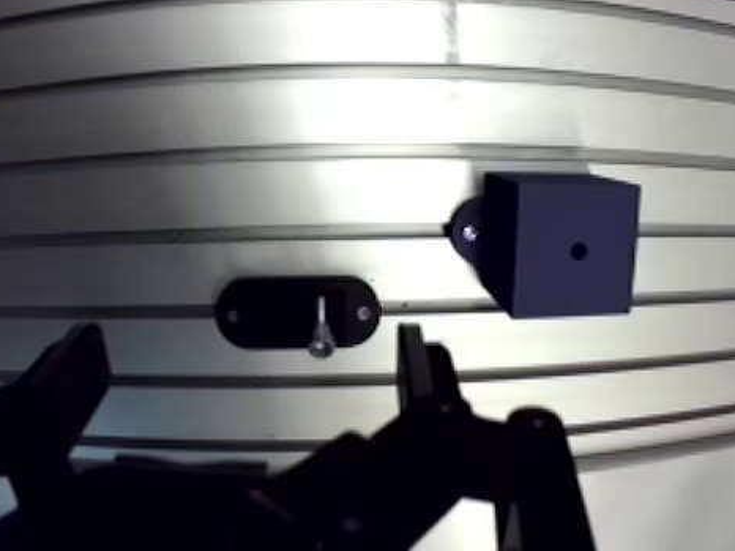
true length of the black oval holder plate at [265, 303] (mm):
101
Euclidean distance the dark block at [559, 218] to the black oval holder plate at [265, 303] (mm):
180
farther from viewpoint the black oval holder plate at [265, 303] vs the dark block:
black oval holder plate
